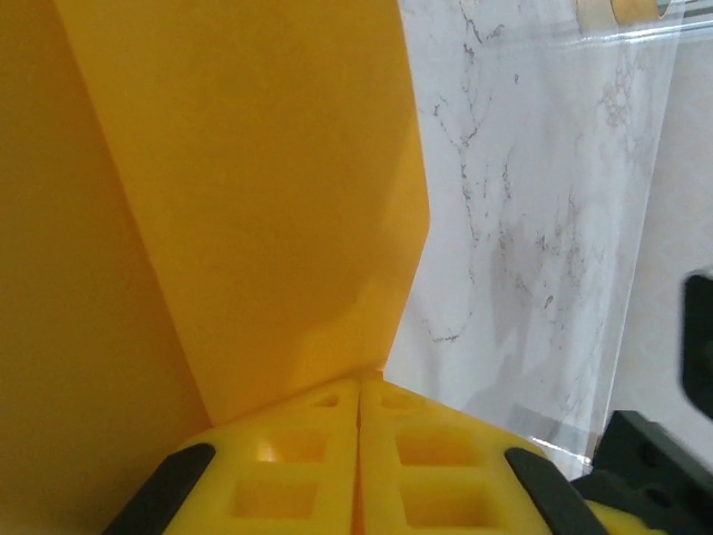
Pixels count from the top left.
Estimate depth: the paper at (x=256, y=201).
The paper at (x=256, y=201) sits about 7 cm away.
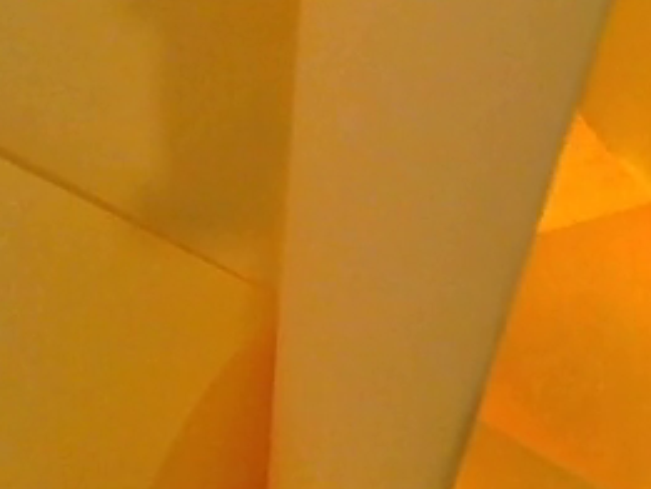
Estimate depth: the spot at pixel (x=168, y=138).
The spot at pixel (x=168, y=138) sits about 9 cm away.
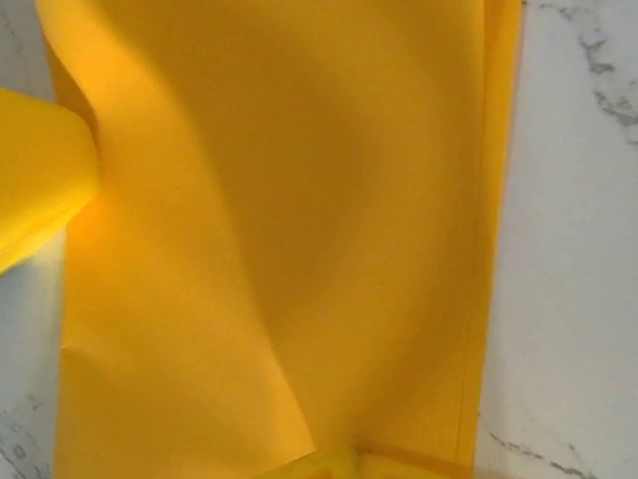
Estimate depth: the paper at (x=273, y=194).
The paper at (x=273, y=194) sits about 8 cm away.
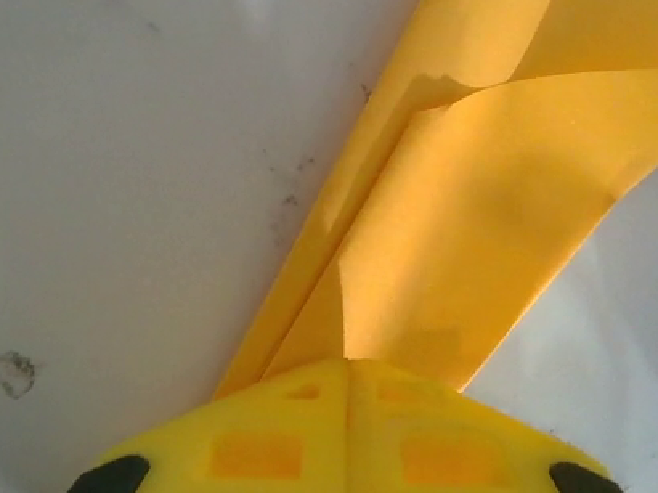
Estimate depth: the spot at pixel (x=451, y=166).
The spot at pixel (x=451, y=166) sits about 10 cm away.
